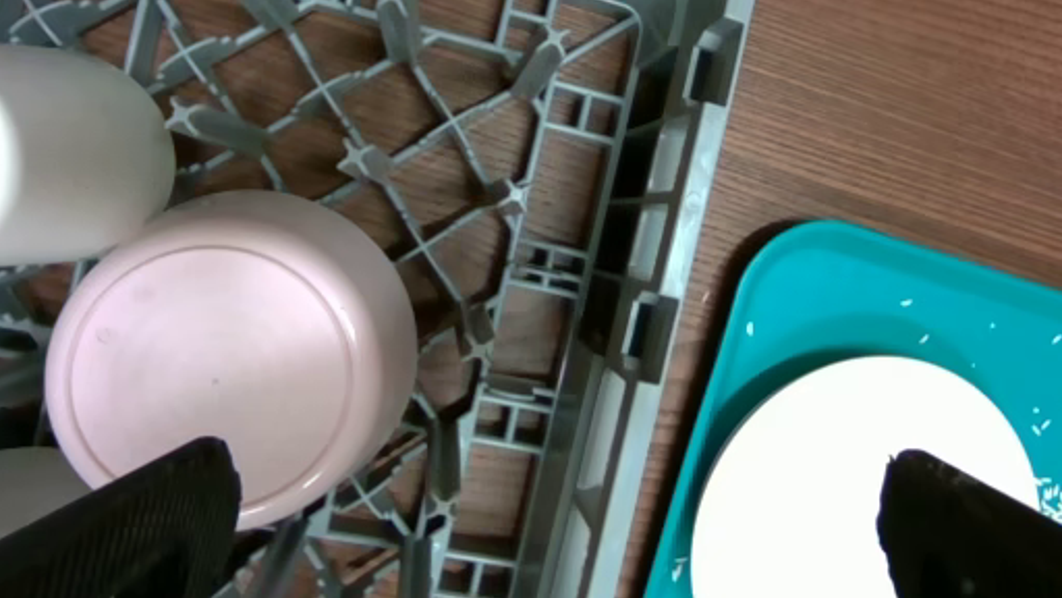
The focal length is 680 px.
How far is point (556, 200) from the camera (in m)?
0.306
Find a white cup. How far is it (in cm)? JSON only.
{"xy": [32, 136], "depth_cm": 17.4}
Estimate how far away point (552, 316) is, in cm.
31.0
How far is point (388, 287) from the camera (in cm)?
23.6
